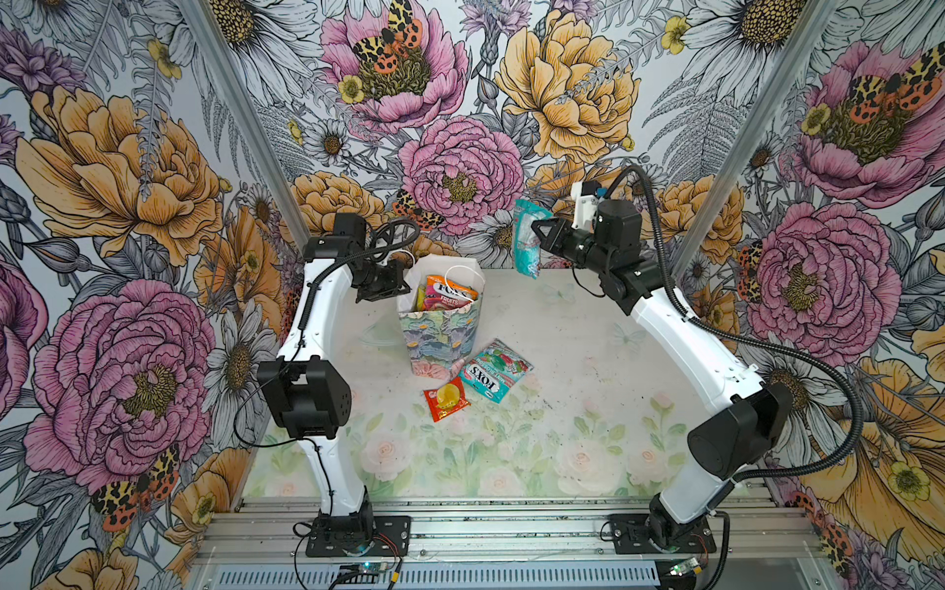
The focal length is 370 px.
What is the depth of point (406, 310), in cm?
85.5
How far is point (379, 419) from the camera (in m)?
0.920
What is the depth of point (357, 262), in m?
0.644
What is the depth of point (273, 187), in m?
0.995
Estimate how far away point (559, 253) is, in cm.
68.7
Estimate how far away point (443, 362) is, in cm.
94.3
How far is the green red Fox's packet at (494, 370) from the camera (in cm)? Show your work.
Edge pixels: (475, 390), (514, 351)
Actual size ~ 14.9 cm
Size in pixels = sqrt((514 - 475)**2 + (390 - 351)**2) = 55 px
Depth = focal length * actual size / size in pixels = 370 * 14.9 / 55 = 100.2 cm
